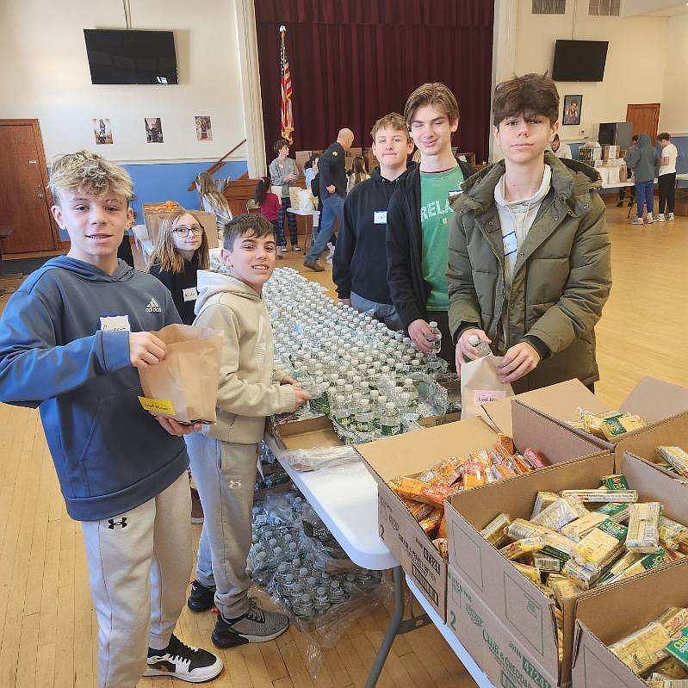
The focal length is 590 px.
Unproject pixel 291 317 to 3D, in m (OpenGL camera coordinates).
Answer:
(-0.24, 0.12, -2.69)

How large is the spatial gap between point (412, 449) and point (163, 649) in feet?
4.08

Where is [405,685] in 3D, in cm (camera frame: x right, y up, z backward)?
(20, -111, -191)

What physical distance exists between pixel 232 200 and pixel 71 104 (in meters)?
3.15

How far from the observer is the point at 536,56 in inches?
518

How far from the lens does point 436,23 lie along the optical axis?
1260cm

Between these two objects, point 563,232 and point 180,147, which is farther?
point 180,147

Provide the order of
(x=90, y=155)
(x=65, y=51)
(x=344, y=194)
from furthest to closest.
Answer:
(x=65, y=51) > (x=344, y=194) > (x=90, y=155)

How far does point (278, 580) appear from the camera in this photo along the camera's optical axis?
2.32 m

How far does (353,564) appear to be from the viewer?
233 centimetres

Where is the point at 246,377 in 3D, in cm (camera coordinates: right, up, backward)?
(-30, -10, -182)

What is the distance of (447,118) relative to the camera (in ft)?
7.48

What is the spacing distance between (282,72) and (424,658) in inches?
460

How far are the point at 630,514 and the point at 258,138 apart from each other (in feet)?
37.4

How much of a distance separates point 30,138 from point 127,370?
35.2ft

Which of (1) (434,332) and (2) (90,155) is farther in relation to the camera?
(1) (434,332)

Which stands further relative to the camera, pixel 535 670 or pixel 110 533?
pixel 110 533

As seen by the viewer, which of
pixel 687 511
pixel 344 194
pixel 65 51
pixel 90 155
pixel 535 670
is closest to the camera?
pixel 535 670

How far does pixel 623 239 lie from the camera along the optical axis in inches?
379

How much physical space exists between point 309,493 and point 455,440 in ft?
1.33

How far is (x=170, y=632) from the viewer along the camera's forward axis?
192 cm

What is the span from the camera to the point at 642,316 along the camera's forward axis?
5656mm

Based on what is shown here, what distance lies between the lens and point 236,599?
6.72 ft
